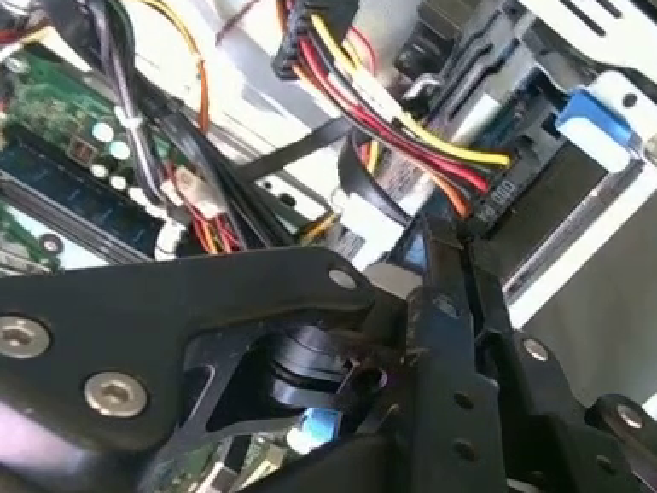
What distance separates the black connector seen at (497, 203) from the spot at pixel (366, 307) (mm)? 56
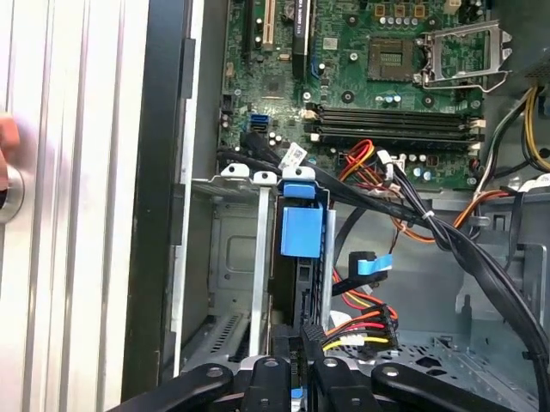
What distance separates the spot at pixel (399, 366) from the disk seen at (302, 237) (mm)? 84
